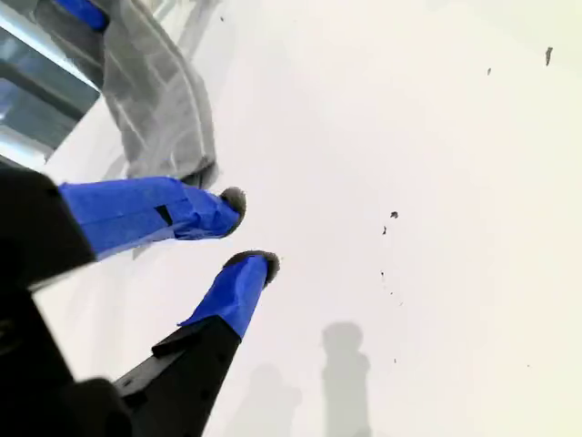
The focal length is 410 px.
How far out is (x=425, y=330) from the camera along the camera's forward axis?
0.520 feet

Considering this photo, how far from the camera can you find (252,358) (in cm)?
20.8

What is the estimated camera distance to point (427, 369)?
152 mm

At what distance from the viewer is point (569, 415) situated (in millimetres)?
120

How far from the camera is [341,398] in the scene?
168mm

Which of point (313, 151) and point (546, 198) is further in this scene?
point (313, 151)

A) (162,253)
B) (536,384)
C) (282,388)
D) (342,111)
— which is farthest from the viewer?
(162,253)

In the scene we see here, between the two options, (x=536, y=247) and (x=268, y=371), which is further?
(x=268, y=371)

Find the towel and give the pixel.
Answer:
(159,101)

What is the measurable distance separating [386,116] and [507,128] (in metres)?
0.07

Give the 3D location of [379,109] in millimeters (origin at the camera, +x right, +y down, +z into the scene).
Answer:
(47, -60, 229)

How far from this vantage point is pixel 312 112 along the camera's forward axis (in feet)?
0.88

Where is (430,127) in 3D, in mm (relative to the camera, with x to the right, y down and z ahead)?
(66, -44, 201)

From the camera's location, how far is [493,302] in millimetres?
147

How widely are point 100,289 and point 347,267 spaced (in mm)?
247

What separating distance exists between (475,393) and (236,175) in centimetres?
20.6

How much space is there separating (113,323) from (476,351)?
263 millimetres

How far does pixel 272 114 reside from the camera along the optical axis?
29.9cm
